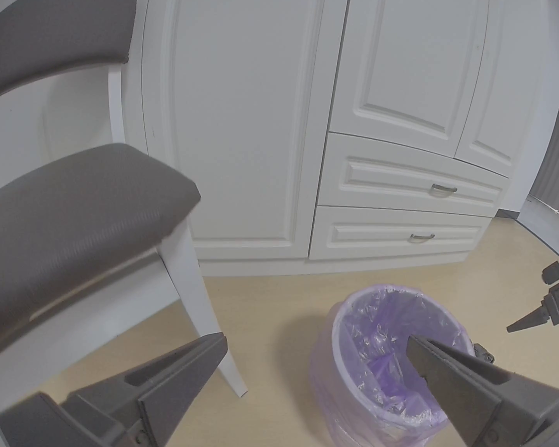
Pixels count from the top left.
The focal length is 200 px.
From this vantage point, how far off is the spot at <148, 241>? (in cm) Roughly is fine. Digits only.
Answer:
10
depth of the spot at <493, 190>
(in cm) Roughly is fine. Digits only.
Answer:
49
Depth of the spot at <377, 235> from the viewer? (in cm) Roughly is fine. Digits only.
Answer:
57
Say the depth of the spot at <305, 359>. (in cm) Roughly is fine. Digits only.
Answer:
41
The spot at <401, 280> is how far from the camera? (in cm) Roughly is fine. Digits only.
Answer:
63
hey which is further back, the spot at <131, 272> or the spot at <282, 305>
Answer:
spot at <282, 305>
Between the spot at <401, 280> and the spot at <493, 190>, what's the distance? (in cm) Roughly is fine. Digits only.
Answer:
52
